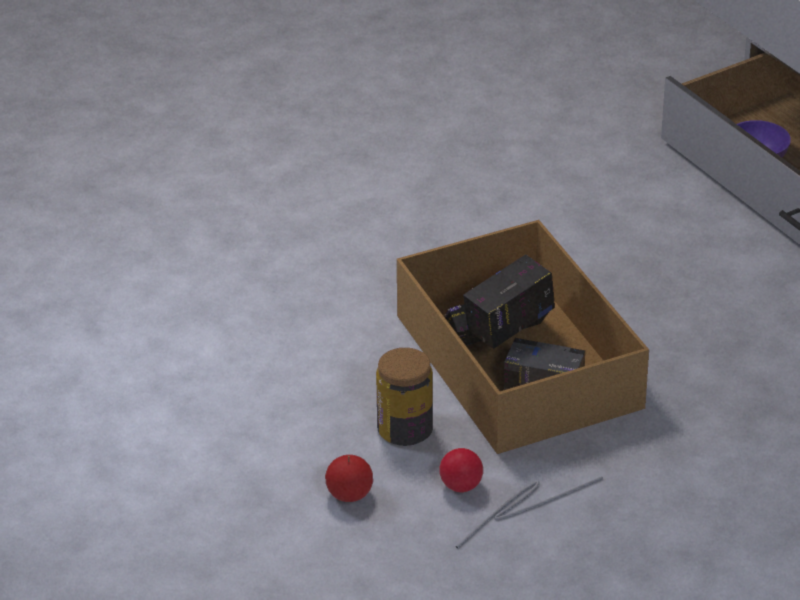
teleop here, will the box seen at column 509, row 301 fit between the pads at 0.04 m open? (Y/N) N.
Looking at the picture, what's the actual width of the jar? Tell me briefly. Roughly 0.08 m.
Ignore everything else; how wide is the ball? Tell me briefly. It measures about 0.06 m.
The jar, length end to end? Tell me briefly. around 0.15 m
What is the true 3D distance from the jar seen at column 404, row 396 to the box seen at column 509, row 301? Tell me briefly. That's roughly 0.24 m.
What's the distance to the box seen at column 509, row 301 from the camera position? Tell me briefly. 3.64 m from the camera.
